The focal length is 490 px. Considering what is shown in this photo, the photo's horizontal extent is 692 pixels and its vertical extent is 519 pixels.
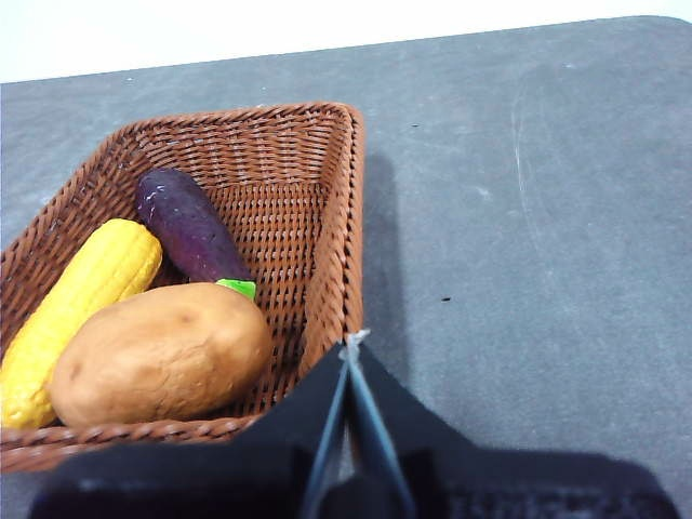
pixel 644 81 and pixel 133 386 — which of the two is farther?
pixel 644 81

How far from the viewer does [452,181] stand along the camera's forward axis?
38.8cm

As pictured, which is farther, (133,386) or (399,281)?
(399,281)

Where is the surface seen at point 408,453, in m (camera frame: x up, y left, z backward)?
(-0.029, -0.008, -0.072)

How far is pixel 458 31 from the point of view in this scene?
2.141 ft

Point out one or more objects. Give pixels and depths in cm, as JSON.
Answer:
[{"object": "yellow bumpy vegetable", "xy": [76, 308], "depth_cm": 23.4}, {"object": "basket", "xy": [336, 207], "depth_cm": 26.7}, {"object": "purple eggplant", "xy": [189, 227], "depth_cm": 28.4}, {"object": "tan potato", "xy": [163, 355], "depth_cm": 19.2}]

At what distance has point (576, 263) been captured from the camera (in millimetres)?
301

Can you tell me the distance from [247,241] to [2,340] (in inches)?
5.84

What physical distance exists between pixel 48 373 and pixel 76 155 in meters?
0.36

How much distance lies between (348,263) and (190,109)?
42.3cm

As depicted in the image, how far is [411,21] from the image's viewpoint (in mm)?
642

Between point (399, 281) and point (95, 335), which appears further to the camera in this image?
point (399, 281)

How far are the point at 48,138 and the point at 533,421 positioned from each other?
55.7 cm

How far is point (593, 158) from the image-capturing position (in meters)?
0.39

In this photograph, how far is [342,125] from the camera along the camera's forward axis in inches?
13.21

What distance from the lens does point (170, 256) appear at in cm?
27.9

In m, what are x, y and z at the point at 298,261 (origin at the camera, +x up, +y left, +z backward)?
(-0.002, 0.036, -0.317)

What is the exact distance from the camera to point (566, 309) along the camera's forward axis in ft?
0.90
